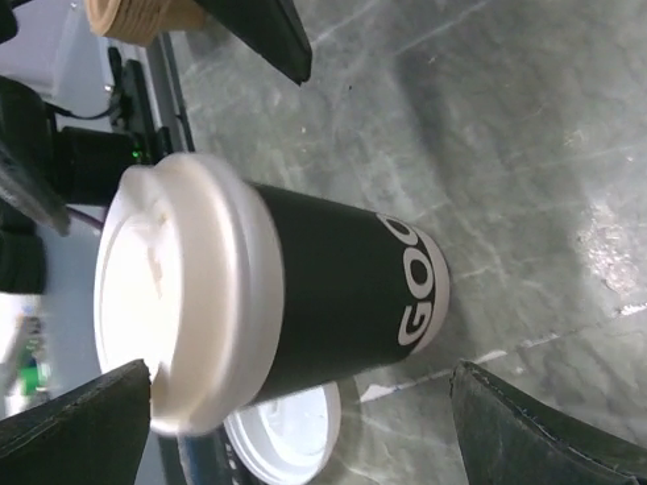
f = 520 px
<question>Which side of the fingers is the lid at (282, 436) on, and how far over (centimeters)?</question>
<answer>left 1.7</answer>
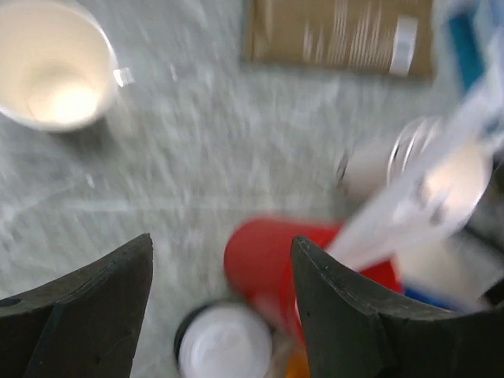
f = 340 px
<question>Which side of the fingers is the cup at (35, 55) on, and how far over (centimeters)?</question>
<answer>left 15.9</answer>
